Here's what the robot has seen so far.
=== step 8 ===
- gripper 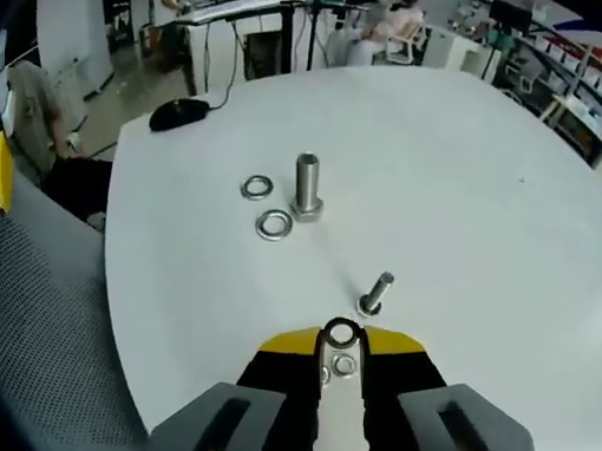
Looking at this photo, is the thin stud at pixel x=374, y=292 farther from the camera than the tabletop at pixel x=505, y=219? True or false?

False

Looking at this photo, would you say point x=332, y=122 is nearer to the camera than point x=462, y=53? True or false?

True

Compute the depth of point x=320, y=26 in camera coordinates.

58.0 in

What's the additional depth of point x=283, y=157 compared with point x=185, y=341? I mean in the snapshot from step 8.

5.2 in

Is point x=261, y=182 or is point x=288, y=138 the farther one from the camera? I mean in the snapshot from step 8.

Point x=288, y=138

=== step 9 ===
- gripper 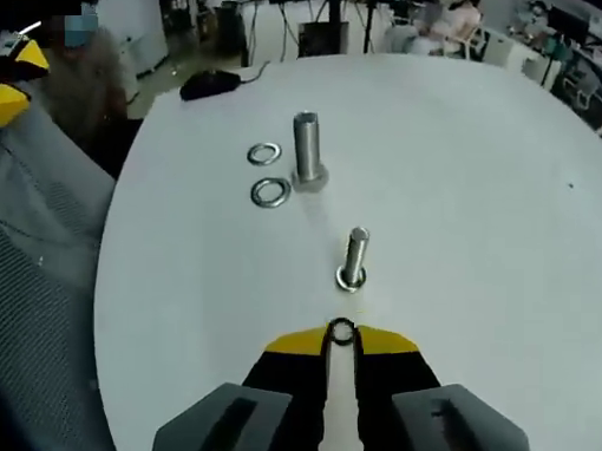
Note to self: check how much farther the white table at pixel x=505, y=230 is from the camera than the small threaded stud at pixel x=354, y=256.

1.7 in

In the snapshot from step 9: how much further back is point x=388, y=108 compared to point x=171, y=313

5.4 in

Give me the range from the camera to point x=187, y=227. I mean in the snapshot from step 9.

7.8 in

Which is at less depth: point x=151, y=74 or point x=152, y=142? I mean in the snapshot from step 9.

Point x=152, y=142

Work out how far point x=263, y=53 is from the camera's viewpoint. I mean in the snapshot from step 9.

59.4 in

